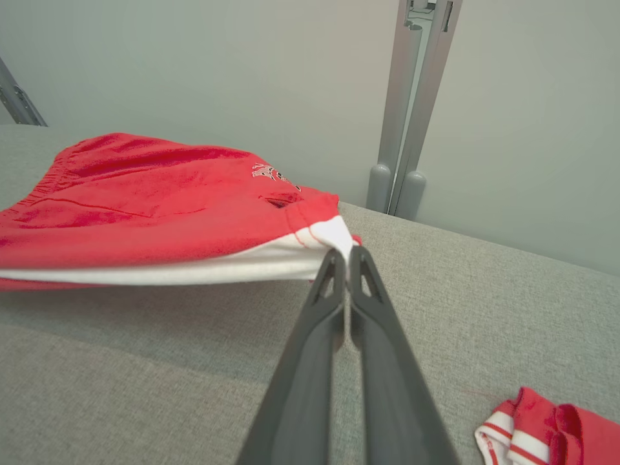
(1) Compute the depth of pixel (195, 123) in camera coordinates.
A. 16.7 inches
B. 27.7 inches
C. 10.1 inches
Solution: B. 27.7 inches
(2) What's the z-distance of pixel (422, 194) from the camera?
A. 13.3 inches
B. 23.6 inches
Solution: B. 23.6 inches
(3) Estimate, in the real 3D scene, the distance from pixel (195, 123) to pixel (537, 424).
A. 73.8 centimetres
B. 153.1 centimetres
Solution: A. 73.8 centimetres
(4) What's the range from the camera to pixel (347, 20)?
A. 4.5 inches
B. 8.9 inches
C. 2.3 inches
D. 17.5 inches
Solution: D. 17.5 inches
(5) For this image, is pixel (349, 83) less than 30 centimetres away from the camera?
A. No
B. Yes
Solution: A. No
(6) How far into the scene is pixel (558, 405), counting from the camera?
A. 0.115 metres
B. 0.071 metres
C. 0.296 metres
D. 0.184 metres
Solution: D. 0.184 metres
